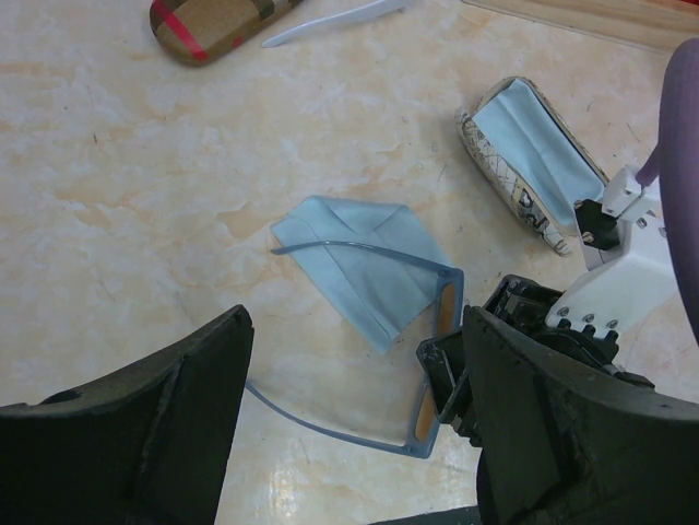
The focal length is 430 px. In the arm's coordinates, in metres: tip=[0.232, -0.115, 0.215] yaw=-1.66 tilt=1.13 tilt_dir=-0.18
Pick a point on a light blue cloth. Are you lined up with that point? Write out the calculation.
Light blue cloth: at (379, 292)
Spot straight below the gripper: (313, 349)
Error right in the picture ≈ 0.054 m
Error up in the picture ≈ 0.047 m
Picture right, in the arm's axes = (cos(yaw), sin(yaw)) = (cos(-1.66), sin(-1.66)) = (-0.089, -0.996)
Picture up, in the arm's axes = (-sin(yaw), cos(yaw)) = (0.996, -0.089)
Move = error right · picture right + error up · picture up = 0.054 · (-0.089, -0.996) + 0.047 · (0.996, -0.089) = (0.042, -0.058) m
Goal = tip + move = (0.232, -0.115) + (0.042, -0.058) = (0.274, -0.173) m
Length of the move = √(0.042² + (-0.058)²) = 0.072 m
Lined up (within 0.02 m)? 0.072 ≥ 0.02, so no
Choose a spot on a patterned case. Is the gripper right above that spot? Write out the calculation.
Patterned case: at (198, 32)
Spot straight below the gripper: (313, 349)
Error right in the picture ≈ -0.102 m
Error up in the picture ≈ 0.248 m
Picture right, in the arm's axes = (cos(yaw), sin(yaw)) = (cos(-1.66), sin(-1.66)) = (-0.089, -0.996)
Picture up, in the arm's axes = (-sin(yaw), cos(yaw)) = (0.996, -0.089)
Move = error right · picture right + error up · picture up = -0.102 · (-0.089, -0.996) + 0.248 · (0.996, -0.089) = (0.256, 0.080) m
Goal = tip + move = (0.232, -0.115) + (0.256, 0.080) = (0.488, -0.035) m
Length of the move = √(0.256² + 0.080²) = 0.268 m
Lined up (within 0.02 m)? 0.268 ≥ 0.02, so no
